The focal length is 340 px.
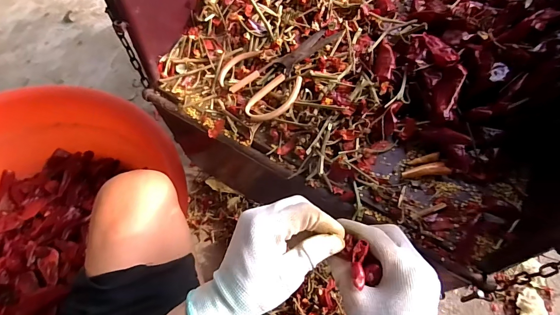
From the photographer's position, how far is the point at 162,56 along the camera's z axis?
51.8cm

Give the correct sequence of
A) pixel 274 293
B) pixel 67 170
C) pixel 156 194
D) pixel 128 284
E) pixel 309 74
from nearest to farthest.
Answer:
pixel 274 293 → pixel 128 284 → pixel 156 194 → pixel 309 74 → pixel 67 170

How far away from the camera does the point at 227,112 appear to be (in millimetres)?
482

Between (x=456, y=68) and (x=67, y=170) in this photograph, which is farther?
(x=67, y=170)

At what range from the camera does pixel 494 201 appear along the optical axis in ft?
1.376

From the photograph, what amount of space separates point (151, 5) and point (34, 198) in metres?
0.578

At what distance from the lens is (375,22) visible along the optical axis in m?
0.539

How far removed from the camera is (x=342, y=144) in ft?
1.462

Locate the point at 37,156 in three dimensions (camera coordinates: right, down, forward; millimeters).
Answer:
(-598, -2, 829)

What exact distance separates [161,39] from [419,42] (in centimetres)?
37.6

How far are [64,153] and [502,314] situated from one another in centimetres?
110.3

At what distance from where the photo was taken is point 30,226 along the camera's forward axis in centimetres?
72.8

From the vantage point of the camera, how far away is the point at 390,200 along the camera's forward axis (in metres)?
0.418

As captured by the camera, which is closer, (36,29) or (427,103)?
(427,103)

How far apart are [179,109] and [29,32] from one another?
104.4 cm

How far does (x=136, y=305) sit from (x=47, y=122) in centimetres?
61.0

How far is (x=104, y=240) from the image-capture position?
38.8 centimetres

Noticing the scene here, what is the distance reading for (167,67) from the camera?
0.518 meters

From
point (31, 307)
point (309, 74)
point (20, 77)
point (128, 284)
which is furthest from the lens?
point (20, 77)

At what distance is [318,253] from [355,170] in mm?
168

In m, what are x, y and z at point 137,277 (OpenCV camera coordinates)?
(-0.164, 0.138, 0.387)

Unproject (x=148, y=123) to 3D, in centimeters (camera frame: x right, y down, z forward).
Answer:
(-28.0, -7.2, 71.4)

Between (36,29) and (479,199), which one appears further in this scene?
(36,29)
